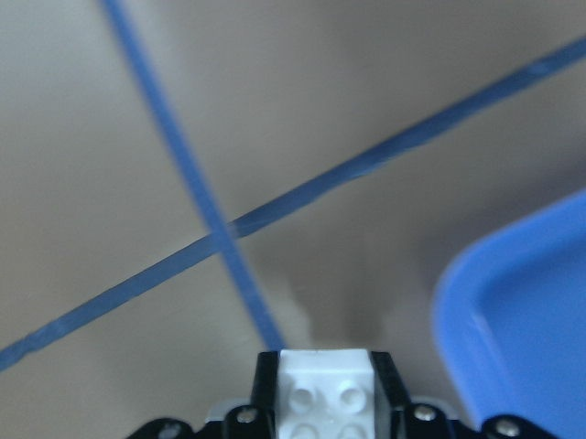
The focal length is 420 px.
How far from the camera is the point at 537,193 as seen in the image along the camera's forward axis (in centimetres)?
19.2

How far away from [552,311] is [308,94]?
0.150 meters

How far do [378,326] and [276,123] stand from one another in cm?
11.0

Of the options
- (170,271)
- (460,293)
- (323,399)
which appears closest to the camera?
(323,399)

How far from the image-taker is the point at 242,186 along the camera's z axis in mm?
208

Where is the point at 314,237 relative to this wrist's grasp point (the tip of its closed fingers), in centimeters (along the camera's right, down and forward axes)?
(-0.3, -5.0, 4.5)

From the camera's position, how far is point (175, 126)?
21.2cm

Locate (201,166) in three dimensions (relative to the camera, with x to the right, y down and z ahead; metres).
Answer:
(-0.046, -0.027, 0.210)

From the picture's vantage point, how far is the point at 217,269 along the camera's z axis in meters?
0.210

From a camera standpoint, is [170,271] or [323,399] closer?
[323,399]

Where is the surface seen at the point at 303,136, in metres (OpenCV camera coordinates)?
(0.004, -0.041, 0.204)

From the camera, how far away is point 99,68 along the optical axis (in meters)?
0.217

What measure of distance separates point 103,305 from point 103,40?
13.6 centimetres

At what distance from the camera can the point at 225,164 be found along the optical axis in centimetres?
20.9

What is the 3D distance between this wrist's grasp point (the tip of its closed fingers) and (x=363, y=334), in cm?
4.9

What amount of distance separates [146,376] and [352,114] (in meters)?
0.166

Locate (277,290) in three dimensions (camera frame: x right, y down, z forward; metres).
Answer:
(-0.009, 0.034, 0.208)

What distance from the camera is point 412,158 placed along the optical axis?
201 mm

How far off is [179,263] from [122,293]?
34 mm

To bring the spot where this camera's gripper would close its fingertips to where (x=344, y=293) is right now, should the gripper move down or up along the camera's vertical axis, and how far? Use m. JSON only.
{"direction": "up", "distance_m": 0.023}

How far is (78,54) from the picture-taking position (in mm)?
219

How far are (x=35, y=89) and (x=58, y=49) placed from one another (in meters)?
0.024

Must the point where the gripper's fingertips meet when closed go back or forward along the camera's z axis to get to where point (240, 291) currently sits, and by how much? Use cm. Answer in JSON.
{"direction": "forward", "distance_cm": 4.9}

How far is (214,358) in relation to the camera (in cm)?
21.1

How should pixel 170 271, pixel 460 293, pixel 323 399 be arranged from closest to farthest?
pixel 323 399 < pixel 460 293 < pixel 170 271

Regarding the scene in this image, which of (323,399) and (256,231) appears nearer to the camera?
(323,399)
